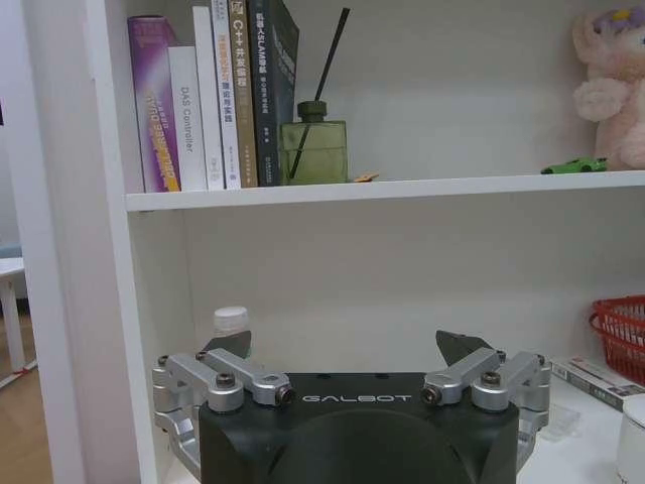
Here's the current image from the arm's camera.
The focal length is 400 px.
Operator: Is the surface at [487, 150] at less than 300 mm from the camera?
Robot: No
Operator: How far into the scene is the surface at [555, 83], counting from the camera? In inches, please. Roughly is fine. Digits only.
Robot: 28
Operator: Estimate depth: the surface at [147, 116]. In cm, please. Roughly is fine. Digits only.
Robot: 47
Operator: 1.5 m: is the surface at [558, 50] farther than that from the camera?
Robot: No
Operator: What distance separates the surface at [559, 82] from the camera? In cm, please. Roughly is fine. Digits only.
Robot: 70
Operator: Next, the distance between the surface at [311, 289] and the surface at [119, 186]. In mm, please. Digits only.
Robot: 371
